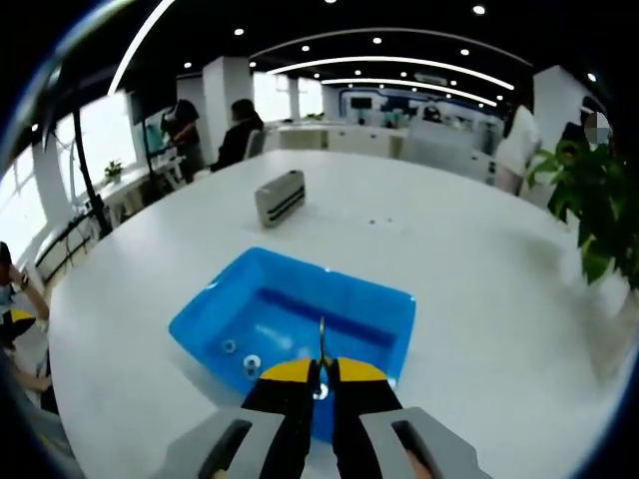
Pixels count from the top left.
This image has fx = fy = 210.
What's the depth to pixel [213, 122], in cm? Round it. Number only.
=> 287
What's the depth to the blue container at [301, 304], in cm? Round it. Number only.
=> 21
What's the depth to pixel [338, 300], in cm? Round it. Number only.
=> 19
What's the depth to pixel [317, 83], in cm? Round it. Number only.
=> 460
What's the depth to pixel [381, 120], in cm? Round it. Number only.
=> 433
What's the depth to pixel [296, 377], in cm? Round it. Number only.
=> 8
